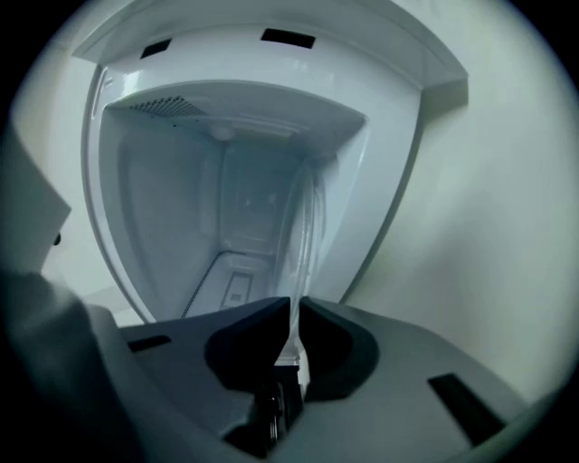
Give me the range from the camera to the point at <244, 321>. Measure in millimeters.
Roughly 54 mm
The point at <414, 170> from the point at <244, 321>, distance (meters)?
Roughly 0.13 m
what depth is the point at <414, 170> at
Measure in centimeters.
Roughly 7 cm
